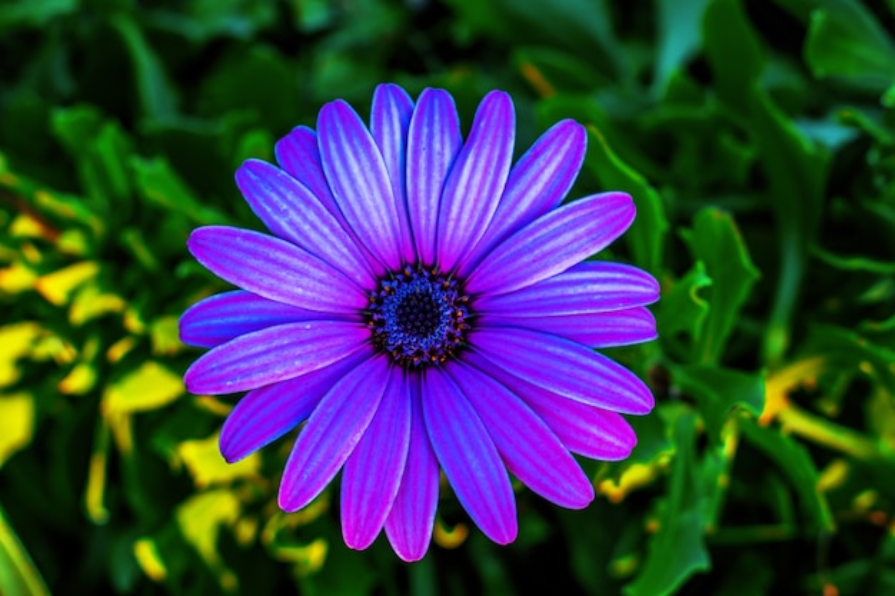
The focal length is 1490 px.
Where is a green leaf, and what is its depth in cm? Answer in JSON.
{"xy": [788, 207], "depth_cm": 25.5}
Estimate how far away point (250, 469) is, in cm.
25.8
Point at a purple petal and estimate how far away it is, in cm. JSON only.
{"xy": [376, 466], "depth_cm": 17.7}
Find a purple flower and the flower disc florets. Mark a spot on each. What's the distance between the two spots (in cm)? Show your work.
Purple flower: pixel (425, 316), depth ~ 19.3 cm
Flower disc florets: pixel (418, 316), depth ~ 19.3 cm
Offset across the image ~ 0.1 cm
Depth offset = 19.3 - 19.3 = 0.0 cm
Distance = sqrt(offset across the image**2 + depth offset**2) = sqrt(0.1**2 + 0.0**2) = 0.1 cm
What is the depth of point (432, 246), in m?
0.191
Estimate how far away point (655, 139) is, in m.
0.282
